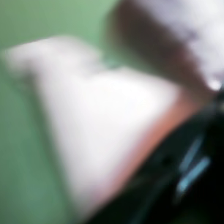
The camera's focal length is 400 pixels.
<question>depth from camera for point (33, 15)
A rough figure will do. Tell me briefly.</question>
<answer>Looks like 17 in.</answer>
<question>How far is point (137, 123) from where the picture was taken? A rough figure will do. Tell me briefly.</question>
<answer>15 in.</answer>
<question>What's the depth to point (64, 190)? A rough figure will do. Answer in a sentence.</question>
<answer>The camera is 13 in from point (64, 190).</answer>
<question>How far is point (44, 120) from me, looking through this camera? A rough figure will do. Tell me briefly.</question>
<answer>Maybe 14 in.</answer>
<question>Is distance camera to point (0, 121) smaller than 6 in? Yes or no?</question>
<answer>no</answer>
<question>Give the depth of point (116, 90) relative to the camera. A rough figure will do. Tell me briefly.</question>
<answer>Roughly 15 in.</answer>
